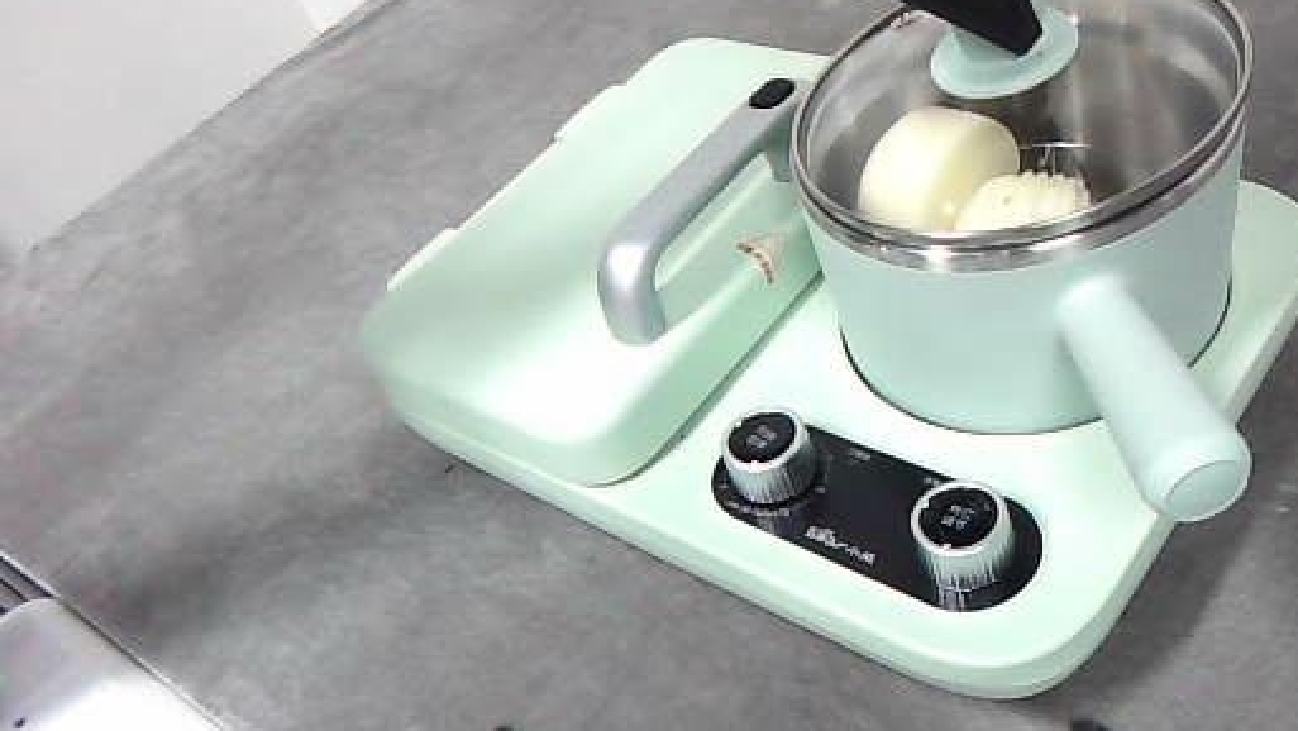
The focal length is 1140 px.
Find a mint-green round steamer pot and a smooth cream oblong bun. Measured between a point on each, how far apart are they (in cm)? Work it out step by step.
Mint-green round steamer pot: pixel (1063, 322), depth ≈ 36.9 cm
Smooth cream oblong bun: pixel (934, 153), depth ≈ 42.1 cm
Difference across the image ≈ 7.8 cm
Depth difference = 42.1 − 36.9 = 5.2 cm
Straight-line distance = √(difference across the image² + depth difference²) = √(7.8² + 5.2²) = 9.4 cm
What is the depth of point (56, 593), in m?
0.578
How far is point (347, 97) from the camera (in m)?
0.852
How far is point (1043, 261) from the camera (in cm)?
35.7
